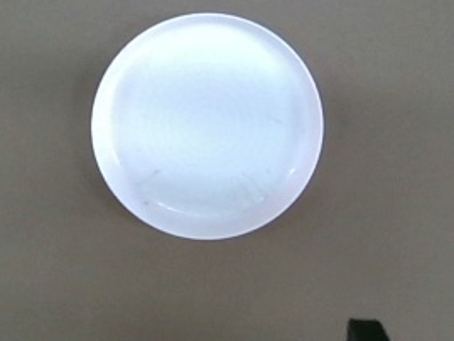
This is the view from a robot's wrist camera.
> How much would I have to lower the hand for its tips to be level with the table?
14.7 inches
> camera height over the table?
20.7 inches
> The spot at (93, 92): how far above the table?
0.0 inches
